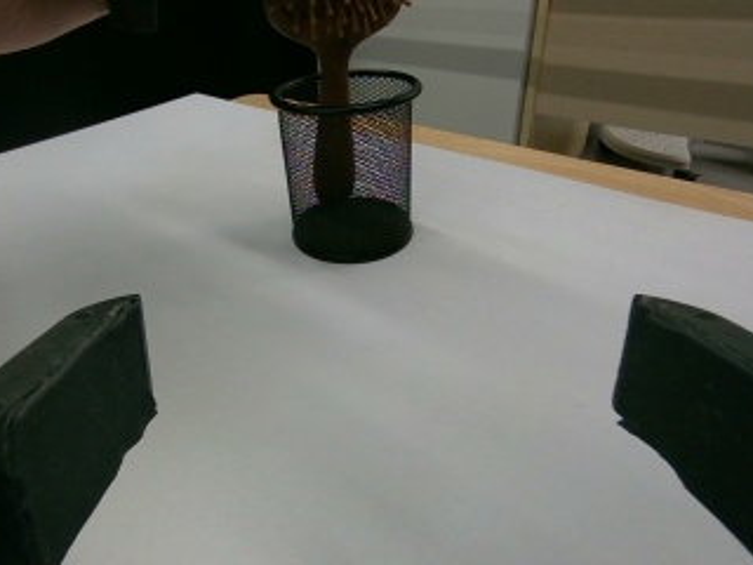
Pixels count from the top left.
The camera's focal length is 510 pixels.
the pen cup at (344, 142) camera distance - 28.4 cm
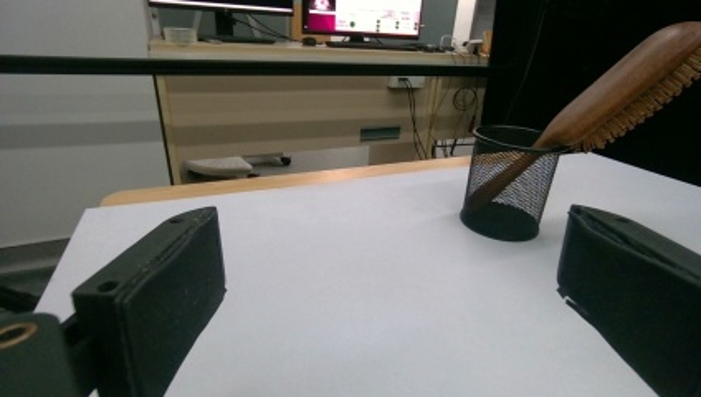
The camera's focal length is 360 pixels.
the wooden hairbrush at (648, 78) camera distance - 28.1 cm
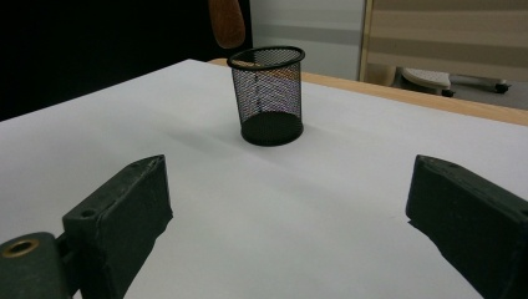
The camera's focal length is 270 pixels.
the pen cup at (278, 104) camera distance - 30.5 cm
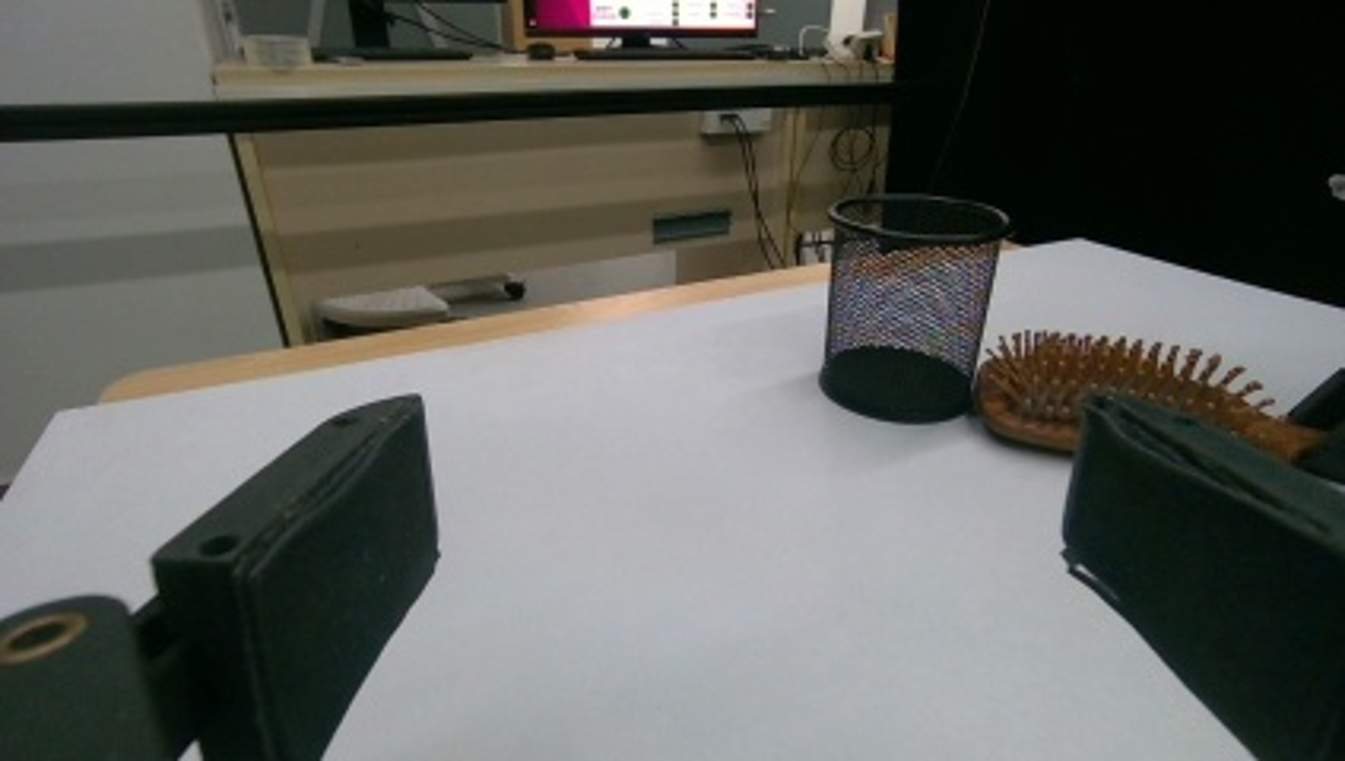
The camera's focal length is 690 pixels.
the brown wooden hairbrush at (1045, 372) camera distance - 35.0 cm
